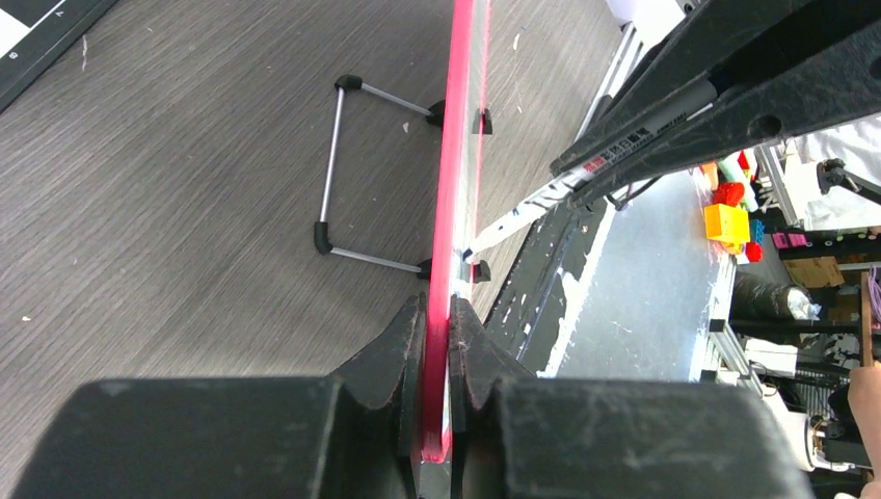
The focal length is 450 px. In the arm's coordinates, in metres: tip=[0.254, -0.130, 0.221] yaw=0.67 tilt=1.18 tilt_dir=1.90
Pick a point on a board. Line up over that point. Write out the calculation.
Board: pixel (451, 285)
Spot straight below the gripper: (243, 321)
Offset right in the picture ≈ -0.009 m (measured parallel to the ground, though from here the point appears right of the landing spot)
Offset up in the picture ≈ 0.005 m
Picture right, in the arm's axes = (cos(yaw), sin(yaw)) = (cos(0.67), sin(0.67)) = (0.784, 0.621)
Picture up, in the arm's axes = (-sin(yaw), cos(yaw)) = (-0.621, 0.784)
Move = offset right · picture right + offset up · picture up = -0.009 · (0.784, 0.621) + 0.005 · (-0.621, 0.784) = (-0.010, -0.002) m
New position = tip + move = (0.254, -0.130) + (-0.010, -0.002) = (0.244, -0.132) m
Length of the move = √((-0.010)² + (-0.002)²) = 0.010 m
Already lined up (within 0.02 m)? 0.010 < 0.02, so yes
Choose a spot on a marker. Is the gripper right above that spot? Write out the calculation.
Marker: pixel (701, 94)
Spot straight below the gripper: (243, 321)
Offset right in the picture ≈ 0.077 m
Offset up in the picture ≈ 0.078 m
Picture right, in the arm's axes = (cos(yaw), sin(yaw)) = (cos(0.67), sin(0.67)) = (0.784, 0.621)
Picture up, in the arm's axes = (-sin(yaw), cos(yaw)) = (-0.621, 0.784)
Move = offset right · picture right + offset up · picture up = 0.077 · (0.784, 0.621) + 0.078 · (-0.621, 0.784) = (0.012, 0.109) m
New position = tip + move = (0.254, -0.130) + (0.012, 0.109) = (0.266, -0.021) m
Length of the move = √(0.012² + 0.109²) = 0.110 m
Lined up (within 0.02 m)? 0.110 ≥ 0.02, so no
